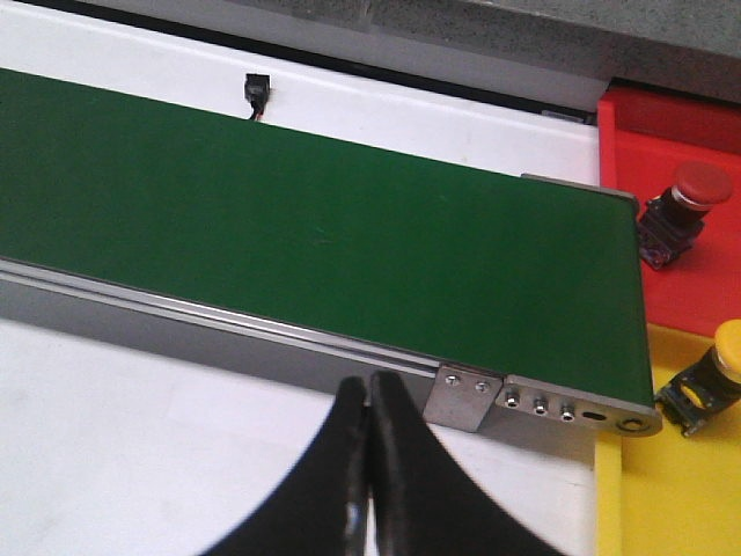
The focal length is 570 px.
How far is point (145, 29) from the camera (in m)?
0.569
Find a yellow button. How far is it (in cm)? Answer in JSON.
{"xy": [730, 330], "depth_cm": 31.1}
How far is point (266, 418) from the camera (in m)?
0.338
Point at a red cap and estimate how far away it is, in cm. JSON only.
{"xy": [703, 184], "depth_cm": 37.9}
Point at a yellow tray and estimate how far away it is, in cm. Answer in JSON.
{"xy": [667, 485], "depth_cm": 33.1}
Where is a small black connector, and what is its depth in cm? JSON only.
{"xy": [256, 83], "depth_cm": 50.7}
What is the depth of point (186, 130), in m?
0.379
